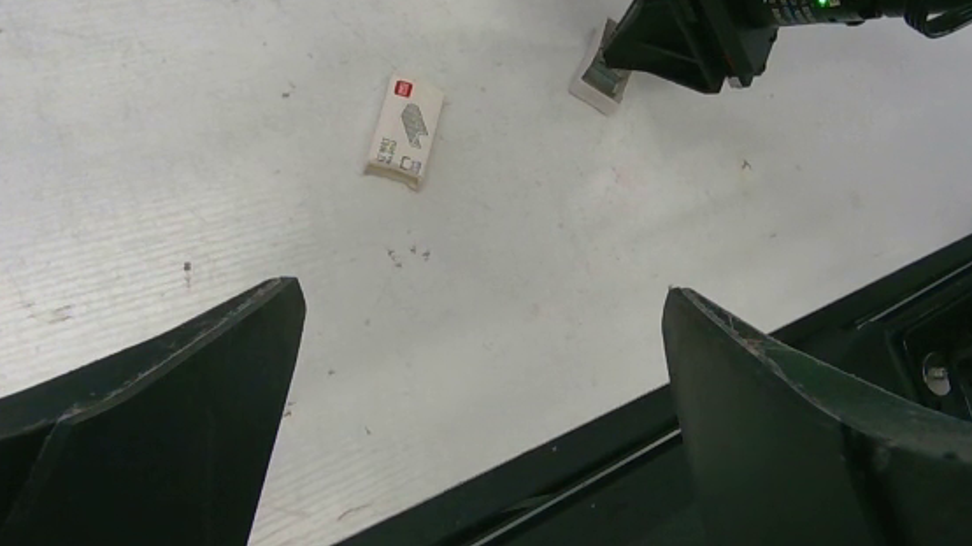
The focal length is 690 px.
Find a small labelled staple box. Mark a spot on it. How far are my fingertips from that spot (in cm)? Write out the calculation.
Where the fingertips would meet: pixel (480, 299), depth ≈ 14.9 cm
Small labelled staple box: pixel (404, 134), depth ≈ 35.1 cm
Forward = object depth - fingertip depth = 35.1 - 14.9 = 20.2 cm
Right of the fingertips ≈ -4.5 cm
Down from the fingertips ≈ -6.1 cm
Distance = sqrt(forward^2 + right^2 + down^2) = sqrt(20.2^2 + (-4.5)^2 + (-6.1)^2) = 21.6 cm
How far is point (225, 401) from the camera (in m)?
0.111
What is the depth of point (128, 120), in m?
0.318
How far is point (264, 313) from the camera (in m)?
0.127
